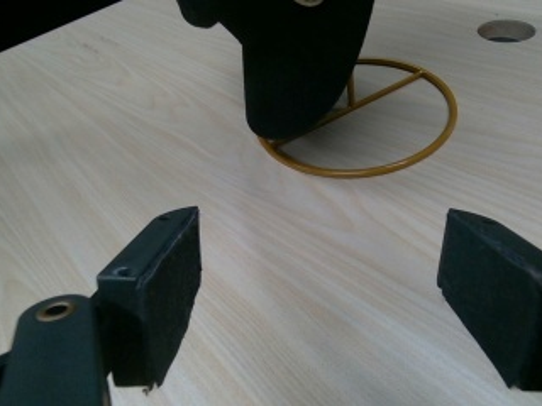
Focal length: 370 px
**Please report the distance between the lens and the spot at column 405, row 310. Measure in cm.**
18.1 cm.

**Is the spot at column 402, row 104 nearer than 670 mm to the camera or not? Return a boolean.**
True

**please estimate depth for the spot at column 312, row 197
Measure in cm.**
Around 24.4 cm.

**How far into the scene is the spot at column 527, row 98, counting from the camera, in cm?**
Estimated at 26.8 cm.

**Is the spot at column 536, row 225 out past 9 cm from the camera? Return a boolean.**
True

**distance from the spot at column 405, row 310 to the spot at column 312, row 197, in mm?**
Estimated: 94 mm.

